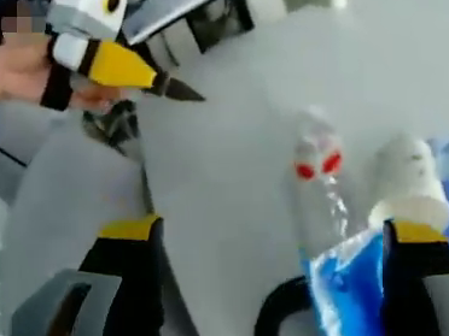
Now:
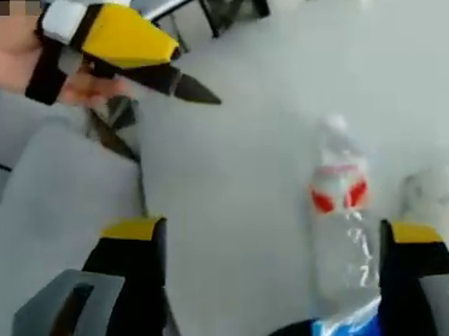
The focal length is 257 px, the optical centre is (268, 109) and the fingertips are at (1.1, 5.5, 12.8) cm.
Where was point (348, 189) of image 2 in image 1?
[327, 166]
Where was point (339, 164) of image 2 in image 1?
[319, 146]
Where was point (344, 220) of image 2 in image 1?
[325, 190]
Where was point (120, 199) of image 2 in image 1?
[124, 186]
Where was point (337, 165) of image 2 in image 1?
[317, 148]
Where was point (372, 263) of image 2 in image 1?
[349, 215]
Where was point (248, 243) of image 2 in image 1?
[242, 218]
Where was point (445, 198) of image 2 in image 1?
[409, 158]
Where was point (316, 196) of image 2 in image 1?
[299, 175]
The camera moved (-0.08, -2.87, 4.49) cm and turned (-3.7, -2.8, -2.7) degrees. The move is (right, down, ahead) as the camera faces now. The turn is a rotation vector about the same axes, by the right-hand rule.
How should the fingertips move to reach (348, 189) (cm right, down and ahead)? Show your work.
Match in image 1: (327, 166)
Lens distortion: too large to triangulate
Estimated depth ≈ 18.2 cm
Right of the camera ≈ 6.1 cm
Down from the camera ≈ 6.1 cm
Offset = (right, down, depth) − fingertips = (6.1, 6.1, 18.2) − (1.1, 5.5, 12.8) = (5.0, 0.6, 5.4) cm
Would closing now pinch that exact spot? no
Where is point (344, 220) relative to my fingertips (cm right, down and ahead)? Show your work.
Match in image 1: (325, 190)
Lens distortion: too large to triangulate
Estimated depth ≈ 16.8 cm
Right of the camera ≈ 5.5 cm
Down from the camera ≈ 8.1 cm
Offset = (right, down, depth) − fingertips = (5.5, 8.1, 16.8) − (1.1, 5.5, 12.8) = (4.4, 2.6, 4.0) cm
Would closing now pinch that exact spot? no
